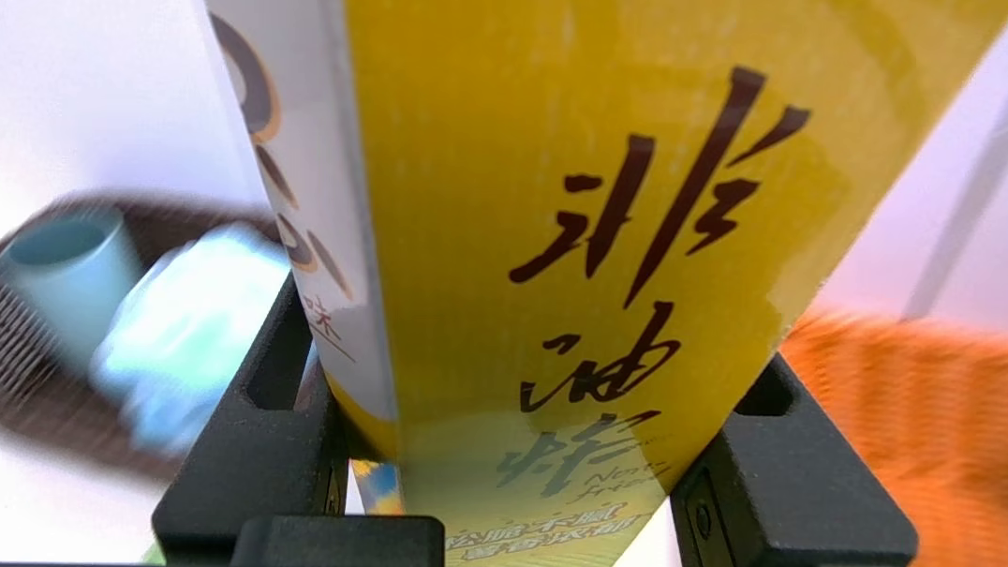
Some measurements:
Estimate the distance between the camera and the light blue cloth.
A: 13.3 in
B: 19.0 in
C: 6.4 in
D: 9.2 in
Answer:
A: 13.3 in
